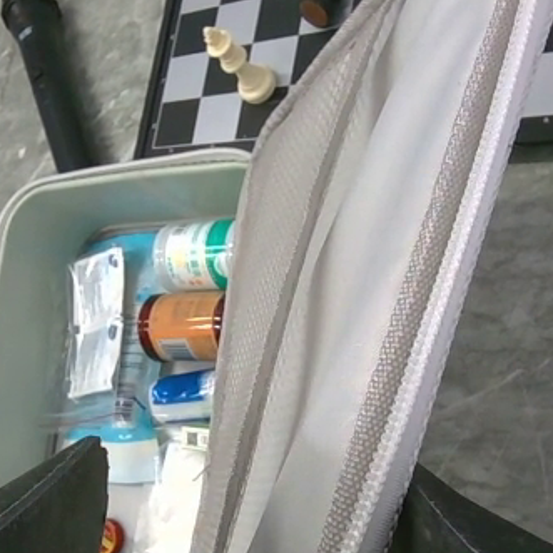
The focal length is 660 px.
what sideways move puts the gripper in line with the chessboard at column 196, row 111?
A) left by 41 millimetres
B) right by 41 millimetres
A

Give me the range from the camera to the chessboard.
A) 462 millimetres
B) 823 millimetres
A

